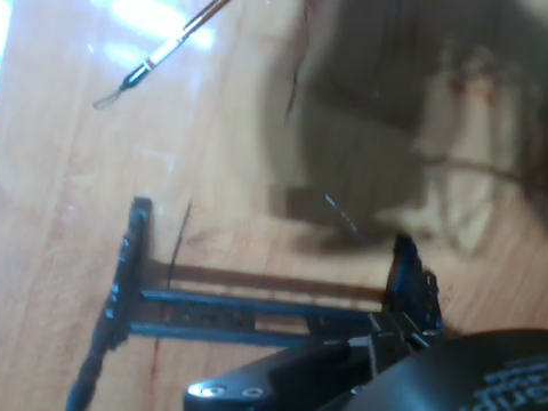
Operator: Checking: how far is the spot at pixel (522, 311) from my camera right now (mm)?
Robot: 529 millimetres
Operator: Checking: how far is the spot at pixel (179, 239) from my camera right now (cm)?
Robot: 46.7 centimetres
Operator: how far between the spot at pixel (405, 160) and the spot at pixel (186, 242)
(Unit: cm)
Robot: 21.3 centimetres
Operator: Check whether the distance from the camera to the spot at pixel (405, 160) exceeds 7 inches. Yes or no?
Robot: yes
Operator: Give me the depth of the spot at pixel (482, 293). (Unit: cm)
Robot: 51.8 centimetres
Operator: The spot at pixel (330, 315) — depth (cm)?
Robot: 41.6 centimetres
